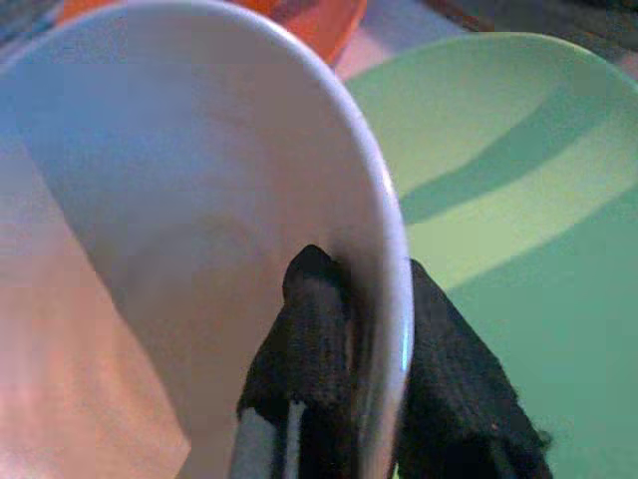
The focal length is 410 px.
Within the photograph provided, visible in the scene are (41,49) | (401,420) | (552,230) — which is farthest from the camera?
(552,230)

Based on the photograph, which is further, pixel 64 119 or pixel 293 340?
pixel 64 119

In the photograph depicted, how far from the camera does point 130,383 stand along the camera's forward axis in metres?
0.129

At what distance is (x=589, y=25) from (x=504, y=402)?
19.3cm

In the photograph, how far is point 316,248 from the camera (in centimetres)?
8.8

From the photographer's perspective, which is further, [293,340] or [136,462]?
[136,462]

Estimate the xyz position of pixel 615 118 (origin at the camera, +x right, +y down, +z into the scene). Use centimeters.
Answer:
(11.0, -4.7, 15.4)

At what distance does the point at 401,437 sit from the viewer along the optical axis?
0.061m

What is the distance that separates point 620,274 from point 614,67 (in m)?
0.093

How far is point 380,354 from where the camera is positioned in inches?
2.53

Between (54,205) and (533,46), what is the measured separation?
0.204 metres

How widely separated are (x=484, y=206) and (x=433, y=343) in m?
0.109

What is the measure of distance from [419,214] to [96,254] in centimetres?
12.0

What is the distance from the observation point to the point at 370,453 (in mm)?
62

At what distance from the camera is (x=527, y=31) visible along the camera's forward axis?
0.623ft

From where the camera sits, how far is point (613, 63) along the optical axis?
6.55 inches

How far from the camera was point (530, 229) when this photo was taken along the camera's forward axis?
146 mm

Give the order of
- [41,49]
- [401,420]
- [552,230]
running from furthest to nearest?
1. [552,230]
2. [41,49]
3. [401,420]

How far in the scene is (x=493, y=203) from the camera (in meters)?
0.156

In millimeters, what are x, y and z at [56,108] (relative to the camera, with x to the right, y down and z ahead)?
(-75, -38, 114)

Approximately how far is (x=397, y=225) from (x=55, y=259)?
11.9 centimetres

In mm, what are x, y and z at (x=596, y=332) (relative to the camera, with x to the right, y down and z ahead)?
(82, 27, 122)

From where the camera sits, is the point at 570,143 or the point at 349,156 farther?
the point at 570,143
